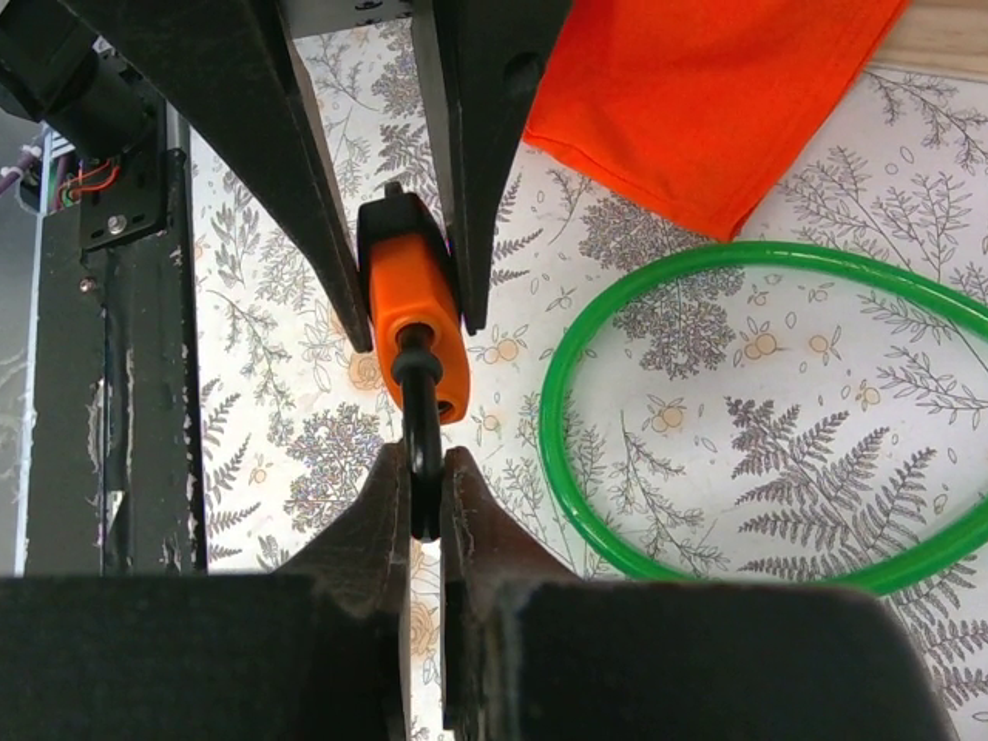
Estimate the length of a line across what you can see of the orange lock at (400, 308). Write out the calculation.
Real span ≈ 1.9 cm
Edges: (371, 314), (455, 298)
Span in pixels = √((455 - 371)² + (314 - 298)²) = 86 px
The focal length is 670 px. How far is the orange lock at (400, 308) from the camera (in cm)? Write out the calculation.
Distance = focal length × real span / span in pixels = 670 × 1.9 / 86 = 14.8 cm
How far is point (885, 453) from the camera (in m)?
0.306
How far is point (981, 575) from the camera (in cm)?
28.1
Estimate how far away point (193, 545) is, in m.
0.390
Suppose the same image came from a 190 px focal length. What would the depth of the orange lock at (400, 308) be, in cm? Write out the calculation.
Distance = focal length × real span / span in pixels = 190 × 1.9 / 86 = 4.2 cm
